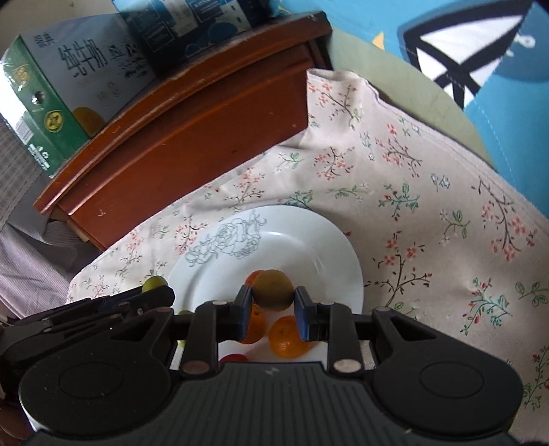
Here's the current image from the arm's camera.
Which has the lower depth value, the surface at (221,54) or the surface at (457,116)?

The surface at (457,116).

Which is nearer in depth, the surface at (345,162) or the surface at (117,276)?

The surface at (345,162).

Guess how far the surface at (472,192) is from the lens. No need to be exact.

Approximately 13 cm.

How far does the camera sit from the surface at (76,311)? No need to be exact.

Approximately 16 cm.

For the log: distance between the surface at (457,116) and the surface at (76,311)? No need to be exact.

Approximately 31 cm.

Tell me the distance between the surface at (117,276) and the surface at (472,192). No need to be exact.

Approximately 43 cm.

